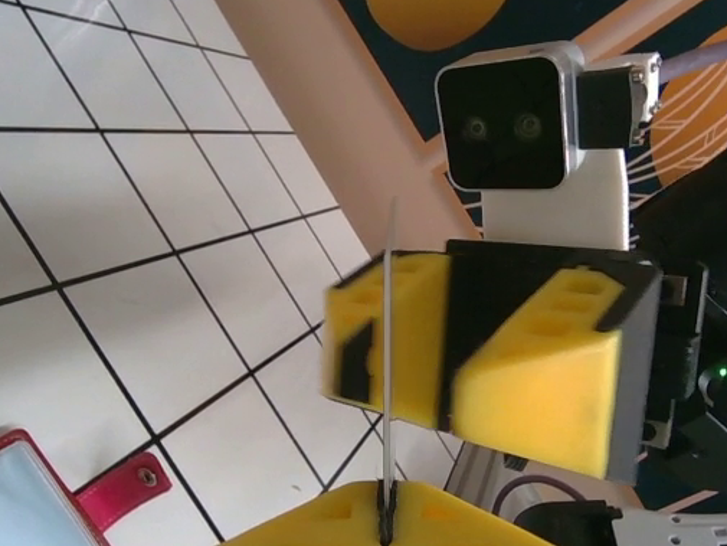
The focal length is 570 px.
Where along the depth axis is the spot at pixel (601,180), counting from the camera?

174 mm.

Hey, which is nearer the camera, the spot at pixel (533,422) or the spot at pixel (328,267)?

The spot at pixel (533,422).

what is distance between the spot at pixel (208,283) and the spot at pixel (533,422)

333 mm.

